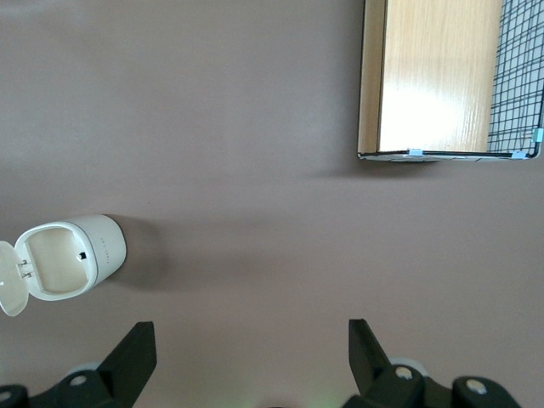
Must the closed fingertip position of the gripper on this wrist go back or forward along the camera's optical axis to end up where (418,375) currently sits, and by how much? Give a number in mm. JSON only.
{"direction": "back", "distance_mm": 60}

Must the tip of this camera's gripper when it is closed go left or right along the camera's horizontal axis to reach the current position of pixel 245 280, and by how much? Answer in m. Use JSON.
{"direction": "left", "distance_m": 0.052}

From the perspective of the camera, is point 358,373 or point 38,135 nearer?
point 358,373

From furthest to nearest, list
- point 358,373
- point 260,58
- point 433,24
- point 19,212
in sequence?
point 19,212, point 260,58, point 433,24, point 358,373

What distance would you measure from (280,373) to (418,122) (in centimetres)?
56.1

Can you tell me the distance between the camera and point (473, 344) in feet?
2.183

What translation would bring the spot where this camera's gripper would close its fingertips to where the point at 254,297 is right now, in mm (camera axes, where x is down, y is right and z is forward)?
(136, -34, 514)

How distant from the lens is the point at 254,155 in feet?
2.061

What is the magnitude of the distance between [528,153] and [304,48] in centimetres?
39.6

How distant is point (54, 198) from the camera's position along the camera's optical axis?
2.148 ft

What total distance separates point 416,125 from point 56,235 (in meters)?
0.607

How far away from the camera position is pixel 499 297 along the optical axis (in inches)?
25.62

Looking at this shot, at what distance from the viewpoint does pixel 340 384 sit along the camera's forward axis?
2.262 ft

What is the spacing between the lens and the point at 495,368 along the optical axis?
670 mm

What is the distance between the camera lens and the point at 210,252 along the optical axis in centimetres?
65.9

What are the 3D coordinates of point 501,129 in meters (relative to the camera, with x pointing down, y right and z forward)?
(-0.103, 0.311, 0.446)

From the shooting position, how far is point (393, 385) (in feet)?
0.294

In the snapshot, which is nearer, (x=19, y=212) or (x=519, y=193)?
(x=519, y=193)

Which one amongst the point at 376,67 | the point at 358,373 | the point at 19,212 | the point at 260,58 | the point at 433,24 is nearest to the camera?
the point at 358,373

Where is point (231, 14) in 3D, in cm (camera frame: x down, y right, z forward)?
(-34.8, -8.1, 59.6)

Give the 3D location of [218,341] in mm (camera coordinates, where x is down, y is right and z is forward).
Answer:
(288, -121, 686)

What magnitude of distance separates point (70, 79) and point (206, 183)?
0.326m

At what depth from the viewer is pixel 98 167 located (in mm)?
643

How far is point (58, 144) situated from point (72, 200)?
0.366 ft

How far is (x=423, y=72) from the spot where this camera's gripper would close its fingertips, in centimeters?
44.8

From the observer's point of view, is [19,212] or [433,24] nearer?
[433,24]

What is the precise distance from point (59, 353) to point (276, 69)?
0.748 m
